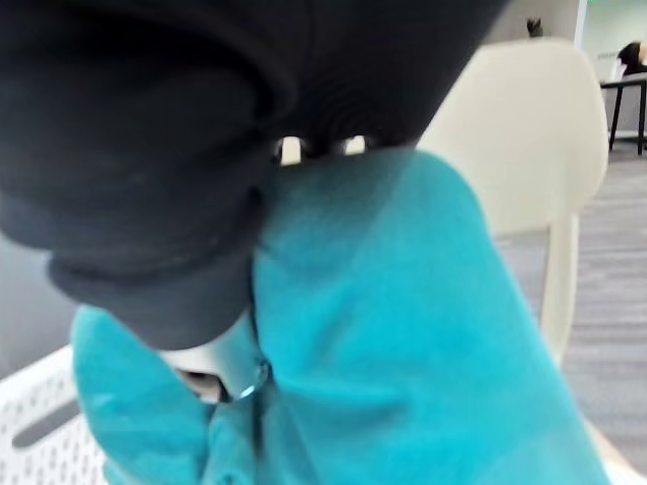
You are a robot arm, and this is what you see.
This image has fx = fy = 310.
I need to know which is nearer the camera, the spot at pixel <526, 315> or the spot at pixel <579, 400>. Going with the spot at pixel <526, 315>.
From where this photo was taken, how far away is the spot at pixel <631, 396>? 757 millimetres, roughly.
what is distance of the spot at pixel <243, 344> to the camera 71 millimetres or so.
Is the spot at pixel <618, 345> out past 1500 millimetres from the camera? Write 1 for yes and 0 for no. 0
